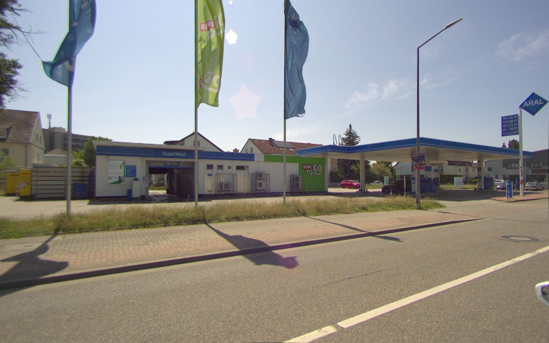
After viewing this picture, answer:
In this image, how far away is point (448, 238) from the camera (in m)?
7.20

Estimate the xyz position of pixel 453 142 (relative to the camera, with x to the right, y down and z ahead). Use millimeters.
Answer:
(17153, -2895, 27303)

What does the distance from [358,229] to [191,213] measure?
5.37m

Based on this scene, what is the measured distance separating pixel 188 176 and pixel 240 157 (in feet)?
18.3

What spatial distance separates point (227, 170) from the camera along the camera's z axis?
26.4 metres

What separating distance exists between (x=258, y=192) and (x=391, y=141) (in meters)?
13.4

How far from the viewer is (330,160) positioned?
230ft

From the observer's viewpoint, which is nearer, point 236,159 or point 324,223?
point 324,223

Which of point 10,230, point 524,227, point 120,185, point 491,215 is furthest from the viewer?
point 120,185

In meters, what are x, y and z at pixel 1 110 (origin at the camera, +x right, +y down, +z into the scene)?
(-14.18, -3.13, 14.52)

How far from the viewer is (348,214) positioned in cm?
1129

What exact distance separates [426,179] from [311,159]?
41.6ft

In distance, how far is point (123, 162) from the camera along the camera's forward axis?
72.3ft

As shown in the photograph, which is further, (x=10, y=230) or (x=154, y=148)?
(x=154, y=148)

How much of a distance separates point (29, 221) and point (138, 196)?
14571 millimetres

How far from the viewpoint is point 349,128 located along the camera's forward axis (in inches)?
2992

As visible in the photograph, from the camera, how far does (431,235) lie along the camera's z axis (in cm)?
757

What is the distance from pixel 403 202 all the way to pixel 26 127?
52408 mm

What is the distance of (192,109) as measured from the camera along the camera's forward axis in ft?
34.0

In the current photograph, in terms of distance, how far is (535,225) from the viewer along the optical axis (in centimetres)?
920

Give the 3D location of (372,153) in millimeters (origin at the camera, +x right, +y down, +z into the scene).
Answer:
(11626, -2355, 34010)

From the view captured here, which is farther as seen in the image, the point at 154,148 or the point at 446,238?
the point at 154,148

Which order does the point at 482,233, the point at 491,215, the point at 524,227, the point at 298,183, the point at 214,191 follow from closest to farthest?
1. the point at 482,233
2. the point at 524,227
3. the point at 491,215
4. the point at 214,191
5. the point at 298,183
